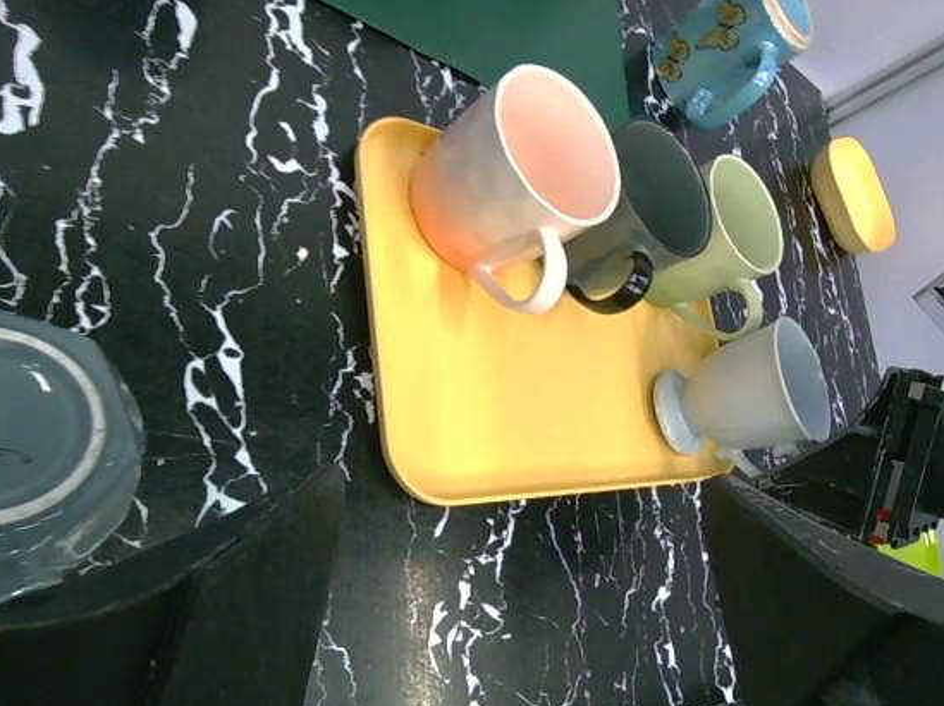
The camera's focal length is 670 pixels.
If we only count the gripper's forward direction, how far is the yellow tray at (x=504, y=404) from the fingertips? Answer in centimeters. 17.3 cm
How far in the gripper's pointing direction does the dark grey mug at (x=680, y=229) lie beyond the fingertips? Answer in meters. 0.279 m
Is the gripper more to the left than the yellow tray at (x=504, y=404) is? no
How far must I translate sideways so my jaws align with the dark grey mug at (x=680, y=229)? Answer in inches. 3.6 in to the right
